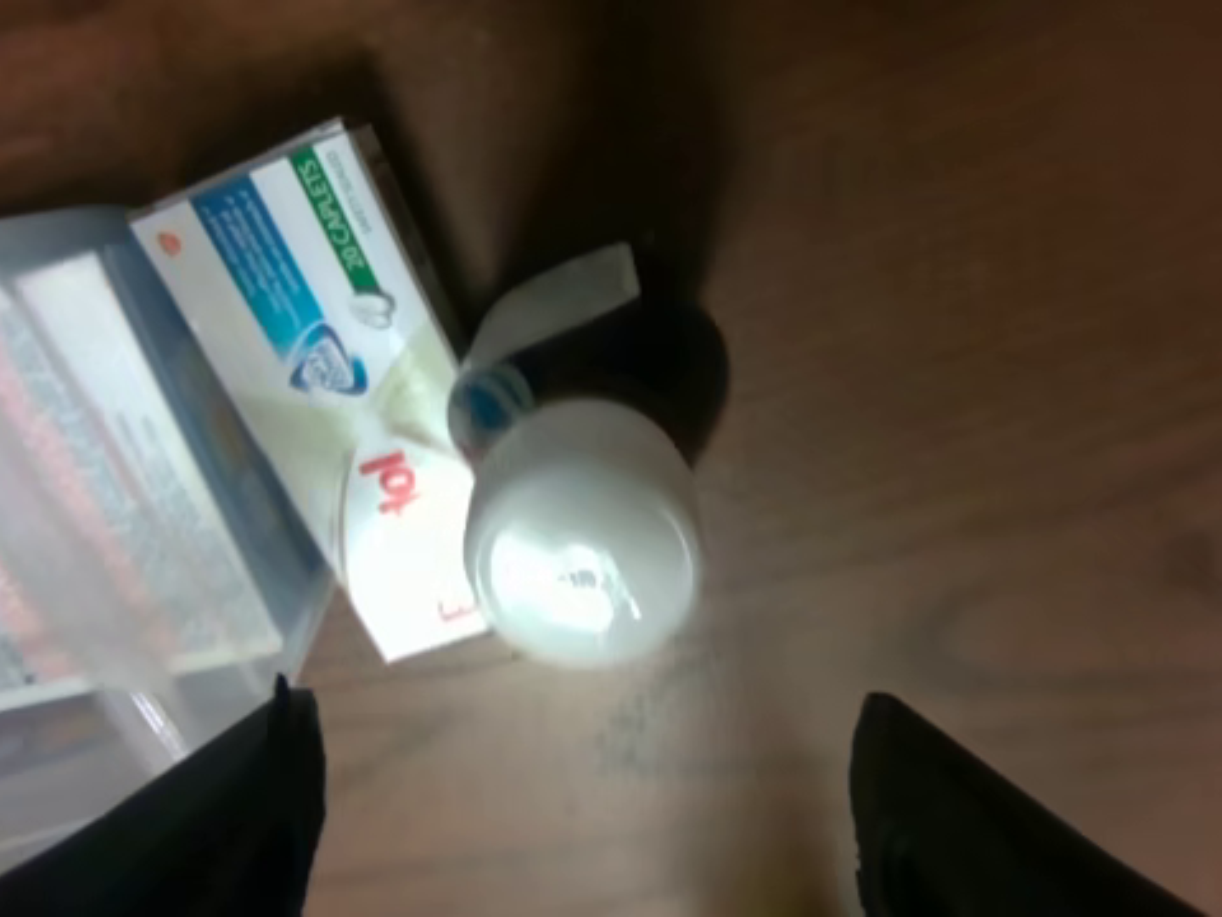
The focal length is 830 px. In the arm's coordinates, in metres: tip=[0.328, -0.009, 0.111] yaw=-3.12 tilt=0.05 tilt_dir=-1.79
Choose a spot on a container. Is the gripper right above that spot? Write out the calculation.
Container: pixel (59, 584)
Spot straight below the gripper: (583, 687)
Offset right in the image ≈ -0.128 m
Offset up in the image ≈ -0.035 m, after correcting for the viewing angle (in raw pixels, the point is above the landing spot)
Image right, in the arm's axes = (cos(yaw), sin(yaw)) = (cos(-3.12), sin(-3.12)) = (-1.000, -0.022)
Image up, in the arm's axes = (-sin(yaw), cos(yaw)) = (0.022, -1.000)
Move = offset right × image right + offset up × image up = -0.128 × (-1.000, -0.022) + (-0.035) × (0.022, -1.000) = (0.127, 0.038) m
New position = tip + move = (0.328, -0.009) + (0.127, 0.038) = (0.455, 0.029) m
Distance to move = √(0.127² + 0.038²) = 0.133 m
Lined up (within 0.02 m)? 0.133 ≥ 0.02, so no
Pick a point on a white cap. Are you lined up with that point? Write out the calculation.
White cap: pixel (584, 533)
Spot straight below the gripper: (583, 687)
Offset right in the image ≈ -0.001 m
Offset up in the image ≈ 0.023 m
Image right, in the arm's axes = (cos(yaw), sin(yaw)) = (cos(-3.12), sin(-3.12)) = (-1.000, -0.022)
Image up, in the arm's axes = (-sin(yaw), cos(yaw)) = (0.022, -1.000)
Move = offset right × image right + offset up × image up = -0.001 × (-1.000, -0.022) + 0.023 × (0.022, -1.000) = (0.002, -0.023) m
New position = tip + move = (0.328, -0.009) + (0.002, -0.023) = (0.330, -0.032) m
Distance to move = √(0.002² + (-0.023)²) = 0.023 m
Lined up (within 0.02 m)? 0.023 ≥ 0.02, so no
